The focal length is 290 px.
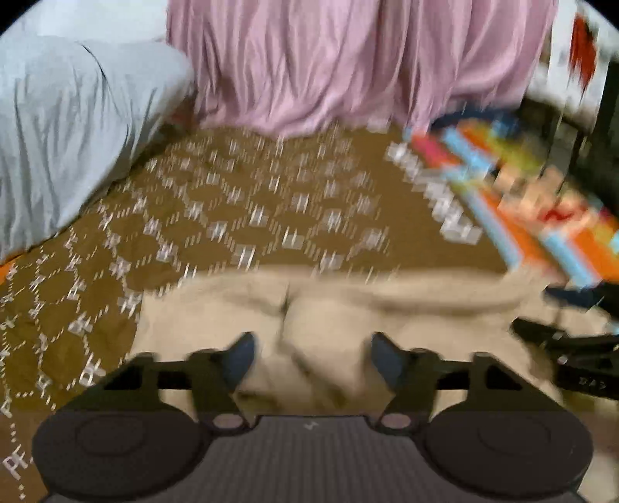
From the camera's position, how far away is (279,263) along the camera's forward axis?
34.4 centimetres

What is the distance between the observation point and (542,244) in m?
0.42

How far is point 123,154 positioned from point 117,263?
0.961 ft

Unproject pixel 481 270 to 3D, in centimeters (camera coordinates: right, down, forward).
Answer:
(23.7, 0.2, 35.8)

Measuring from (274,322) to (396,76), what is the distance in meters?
1.09

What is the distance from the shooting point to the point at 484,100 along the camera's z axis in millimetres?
1044

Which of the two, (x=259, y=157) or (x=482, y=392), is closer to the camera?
(x=482, y=392)

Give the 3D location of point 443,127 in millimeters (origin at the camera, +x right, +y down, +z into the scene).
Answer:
(509, -549, 939)

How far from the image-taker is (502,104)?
100.2 centimetres

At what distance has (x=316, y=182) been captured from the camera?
516 mm

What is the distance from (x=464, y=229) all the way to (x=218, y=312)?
0.40m

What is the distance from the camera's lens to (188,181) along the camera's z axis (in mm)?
494

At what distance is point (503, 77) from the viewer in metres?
0.93

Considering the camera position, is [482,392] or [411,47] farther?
[411,47]

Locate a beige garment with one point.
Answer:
(348, 310)

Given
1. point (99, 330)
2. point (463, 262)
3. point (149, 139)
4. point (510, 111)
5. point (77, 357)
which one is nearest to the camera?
point (77, 357)

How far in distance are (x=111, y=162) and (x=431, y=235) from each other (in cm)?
59.5

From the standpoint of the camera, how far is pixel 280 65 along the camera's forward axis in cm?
75.6
